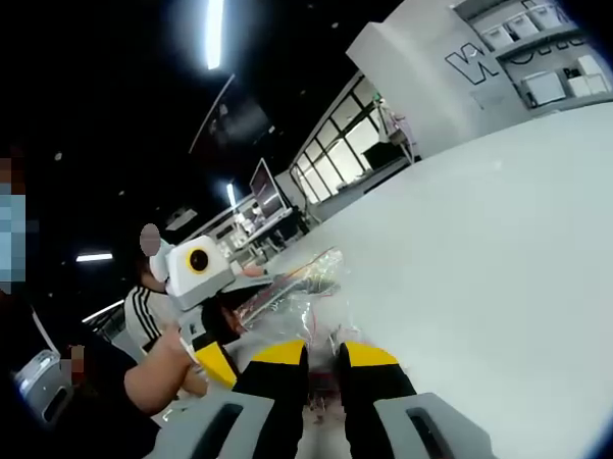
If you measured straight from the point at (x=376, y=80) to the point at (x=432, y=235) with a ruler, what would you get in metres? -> 3.05 m.
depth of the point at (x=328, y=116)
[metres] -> 4.33 m.
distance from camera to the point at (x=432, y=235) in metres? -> 0.23 m.
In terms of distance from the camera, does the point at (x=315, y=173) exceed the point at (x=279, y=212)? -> Yes.
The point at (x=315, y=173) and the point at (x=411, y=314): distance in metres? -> 5.69 m.
